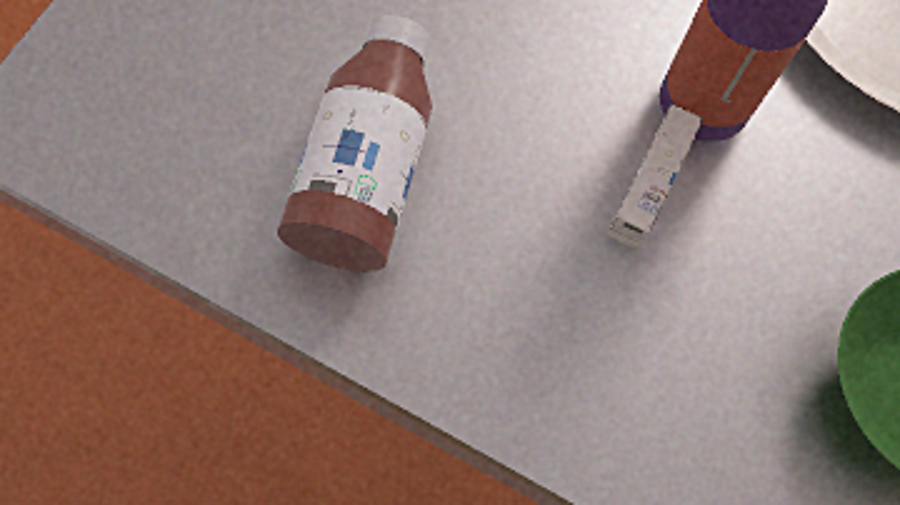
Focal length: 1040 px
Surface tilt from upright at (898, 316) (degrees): 39
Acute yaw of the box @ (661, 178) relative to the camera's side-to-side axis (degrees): 62
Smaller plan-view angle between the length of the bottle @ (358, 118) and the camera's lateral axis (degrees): 76
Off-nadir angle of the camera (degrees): 20
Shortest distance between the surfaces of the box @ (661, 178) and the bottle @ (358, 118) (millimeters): 89
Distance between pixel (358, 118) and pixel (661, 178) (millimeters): 135
